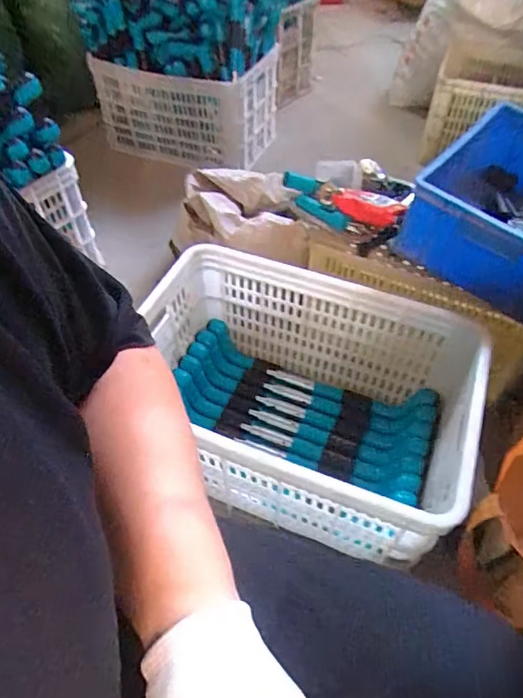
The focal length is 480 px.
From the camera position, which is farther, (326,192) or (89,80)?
(89,80)

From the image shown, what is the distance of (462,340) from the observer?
80.0 centimetres

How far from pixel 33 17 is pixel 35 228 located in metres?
1.895

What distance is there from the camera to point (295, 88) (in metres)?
1.535

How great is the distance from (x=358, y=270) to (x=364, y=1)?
1369 mm

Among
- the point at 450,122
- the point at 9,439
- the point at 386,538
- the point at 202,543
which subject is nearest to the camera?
the point at 9,439

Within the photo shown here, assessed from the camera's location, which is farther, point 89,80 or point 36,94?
point 89,80

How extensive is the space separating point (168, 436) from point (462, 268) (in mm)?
691

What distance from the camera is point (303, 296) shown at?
86.0cm

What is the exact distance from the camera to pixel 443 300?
2.761ft

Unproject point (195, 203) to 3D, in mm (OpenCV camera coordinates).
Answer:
(-143, -316, 1047)

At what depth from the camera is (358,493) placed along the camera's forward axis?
0.577 m

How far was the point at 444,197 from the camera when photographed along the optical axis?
0.735m

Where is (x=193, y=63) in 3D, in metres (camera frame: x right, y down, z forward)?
(-0.174, -0.732, 1.235)

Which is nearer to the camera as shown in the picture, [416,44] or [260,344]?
[260,344]

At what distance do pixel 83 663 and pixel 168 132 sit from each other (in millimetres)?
1523

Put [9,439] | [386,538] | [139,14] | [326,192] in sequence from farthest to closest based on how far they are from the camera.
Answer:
[139,14], [326,192], [386,538], [9,439]

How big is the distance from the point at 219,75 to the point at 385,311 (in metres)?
0.905

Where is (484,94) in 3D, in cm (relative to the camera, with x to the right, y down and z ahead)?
(64.0, -72.8, 138.1)

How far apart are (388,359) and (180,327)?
386 mm

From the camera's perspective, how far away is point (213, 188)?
3.416ft

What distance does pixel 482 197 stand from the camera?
931mm

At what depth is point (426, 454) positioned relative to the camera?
817 mm
